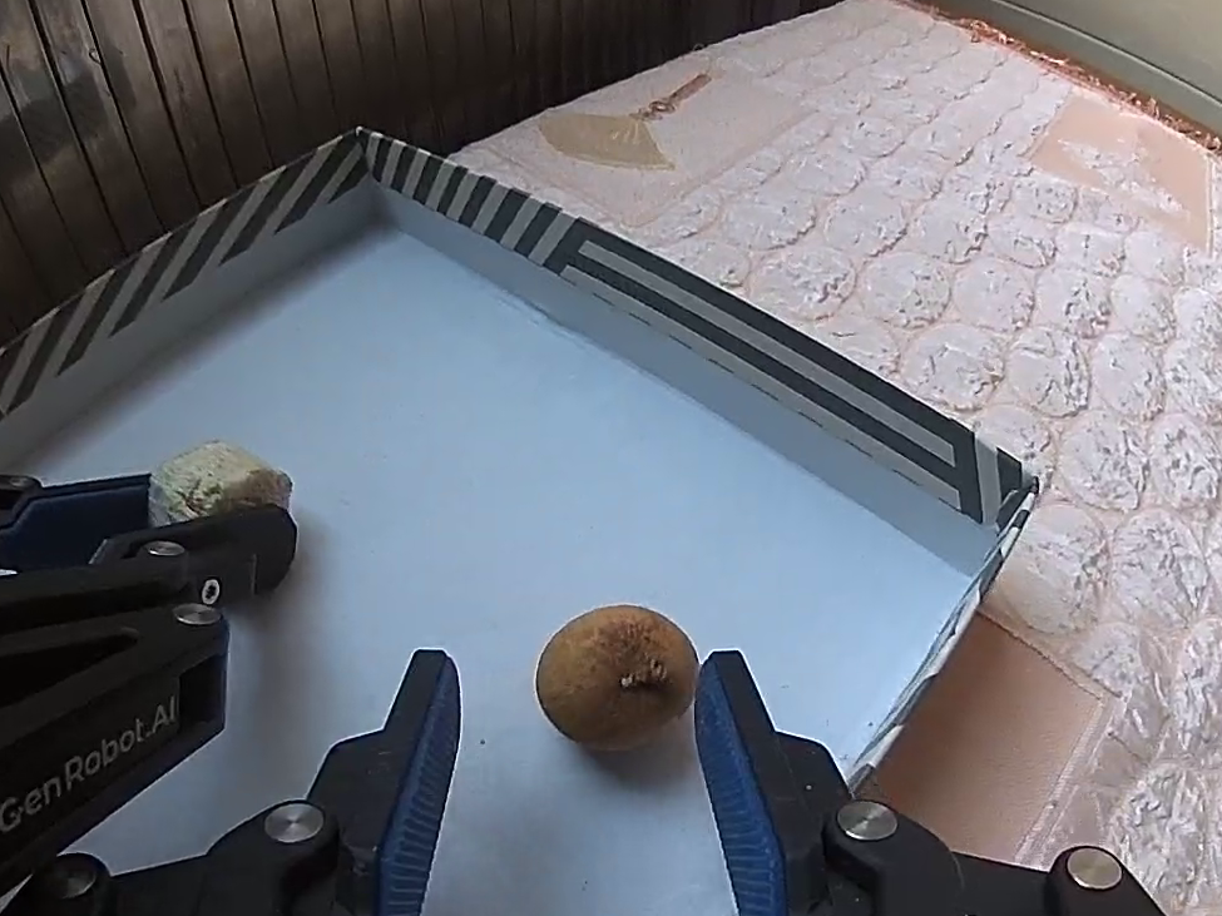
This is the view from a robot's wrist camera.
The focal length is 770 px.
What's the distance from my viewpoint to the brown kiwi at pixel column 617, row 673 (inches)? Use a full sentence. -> From the viewpoint of this photo, the brown kiwi at pixel column 617, row 673 is 5.0 inches away.
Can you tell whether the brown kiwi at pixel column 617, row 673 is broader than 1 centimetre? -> yes
